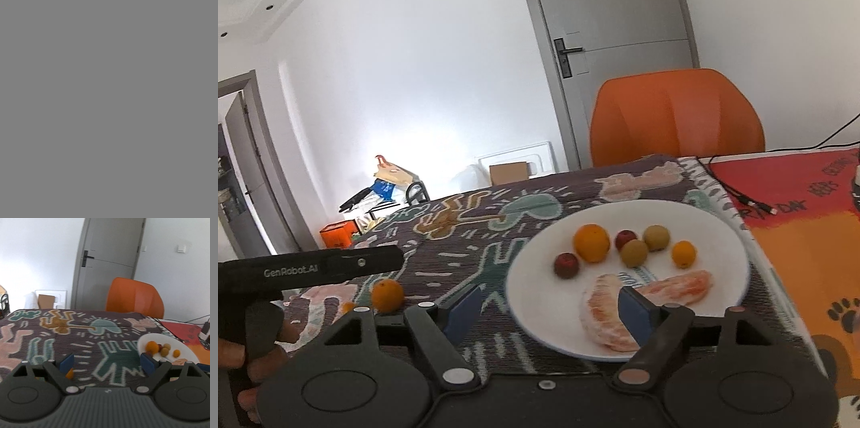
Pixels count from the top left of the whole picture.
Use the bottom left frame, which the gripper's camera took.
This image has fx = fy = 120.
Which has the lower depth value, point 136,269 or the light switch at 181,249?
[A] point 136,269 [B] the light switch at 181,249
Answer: [B] the light switch at 181,249
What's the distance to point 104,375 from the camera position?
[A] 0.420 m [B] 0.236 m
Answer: [B] 0.236 m
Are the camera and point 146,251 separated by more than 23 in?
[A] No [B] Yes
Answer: [B] Yes
